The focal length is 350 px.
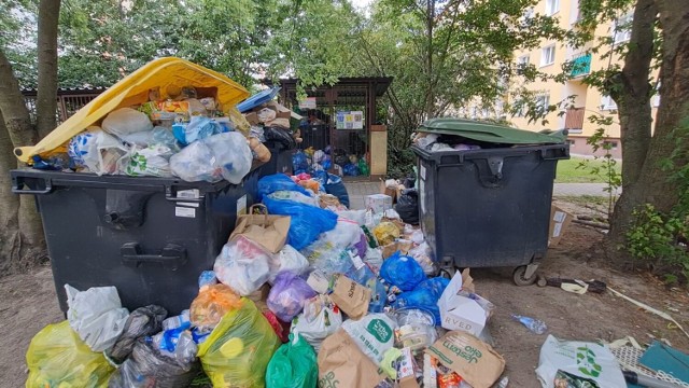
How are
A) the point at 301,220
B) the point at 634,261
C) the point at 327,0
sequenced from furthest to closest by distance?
the point at 327,0 > the point at 634,261 > the point at 301,220

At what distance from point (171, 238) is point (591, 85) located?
12.9ft

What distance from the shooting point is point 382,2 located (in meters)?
7.27

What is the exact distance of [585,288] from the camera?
9.05 feet

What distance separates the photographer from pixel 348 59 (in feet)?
32.4

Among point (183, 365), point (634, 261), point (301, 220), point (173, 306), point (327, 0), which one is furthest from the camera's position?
point (327, 0)

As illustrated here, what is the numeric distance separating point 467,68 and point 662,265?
21.3ft

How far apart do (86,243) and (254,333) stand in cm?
114

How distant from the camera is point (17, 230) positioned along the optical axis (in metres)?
3.25

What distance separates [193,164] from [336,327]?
3.95ft

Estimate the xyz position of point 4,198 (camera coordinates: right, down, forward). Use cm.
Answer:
(-311, 4, 321)

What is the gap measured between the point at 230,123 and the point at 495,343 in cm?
223

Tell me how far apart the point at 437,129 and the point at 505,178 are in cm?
65

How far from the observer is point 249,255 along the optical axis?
2061mm

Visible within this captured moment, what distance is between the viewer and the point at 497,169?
2.68m

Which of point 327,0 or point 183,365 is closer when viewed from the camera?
point 183,365

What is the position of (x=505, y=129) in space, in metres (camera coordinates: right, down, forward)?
(1.25, -0.50, 2.72)

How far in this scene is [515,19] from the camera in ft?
22.5

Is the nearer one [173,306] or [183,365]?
[183,365]

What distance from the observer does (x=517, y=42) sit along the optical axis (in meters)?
7.02

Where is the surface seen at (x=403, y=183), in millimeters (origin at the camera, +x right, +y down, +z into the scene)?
(863, -151, 5156)

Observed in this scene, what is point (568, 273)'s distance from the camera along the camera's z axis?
9.85 feet

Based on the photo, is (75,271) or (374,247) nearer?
(75,271)
